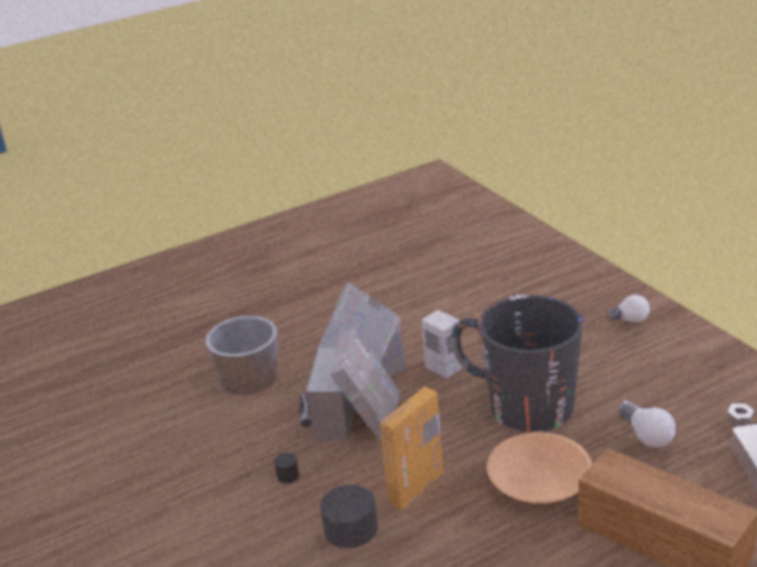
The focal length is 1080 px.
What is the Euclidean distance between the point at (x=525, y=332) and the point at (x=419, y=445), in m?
0.184
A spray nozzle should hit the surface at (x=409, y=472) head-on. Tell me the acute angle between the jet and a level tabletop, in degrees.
0
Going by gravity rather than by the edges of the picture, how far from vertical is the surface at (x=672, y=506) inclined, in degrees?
90
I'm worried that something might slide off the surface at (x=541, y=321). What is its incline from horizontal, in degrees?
86
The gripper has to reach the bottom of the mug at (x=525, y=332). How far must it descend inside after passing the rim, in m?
0.090
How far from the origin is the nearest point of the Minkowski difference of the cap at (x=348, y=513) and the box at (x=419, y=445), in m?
0.018
